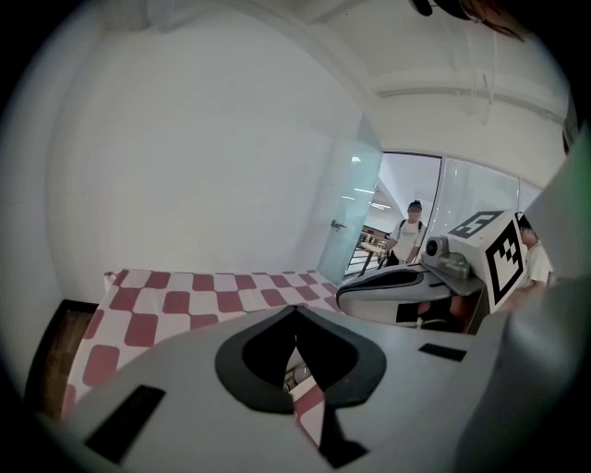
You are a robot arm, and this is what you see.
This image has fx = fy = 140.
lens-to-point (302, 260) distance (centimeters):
153
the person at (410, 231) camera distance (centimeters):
155
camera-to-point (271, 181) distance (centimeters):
104
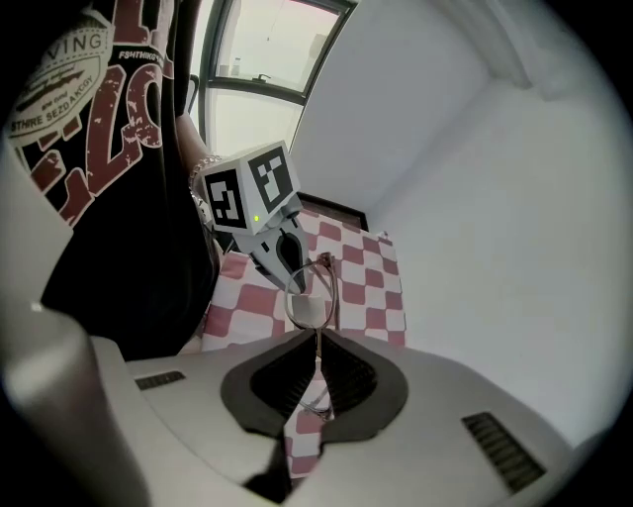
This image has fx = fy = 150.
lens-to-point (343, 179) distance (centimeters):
141
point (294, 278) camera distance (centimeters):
21
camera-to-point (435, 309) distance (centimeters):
81
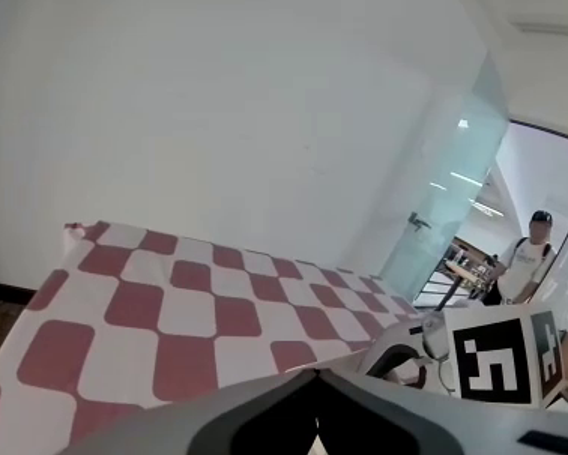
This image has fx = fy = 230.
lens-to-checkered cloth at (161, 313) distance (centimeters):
27
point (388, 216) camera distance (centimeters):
142
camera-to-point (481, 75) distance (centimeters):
113
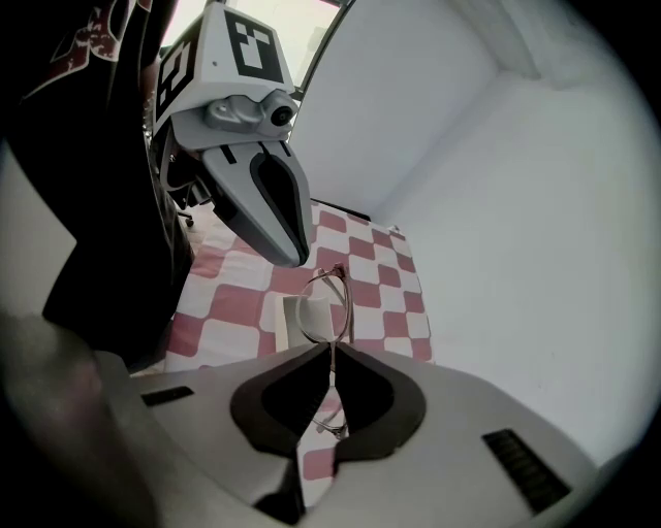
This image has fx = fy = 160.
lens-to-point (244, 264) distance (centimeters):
28
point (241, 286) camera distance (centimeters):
26
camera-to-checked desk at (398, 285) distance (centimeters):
44
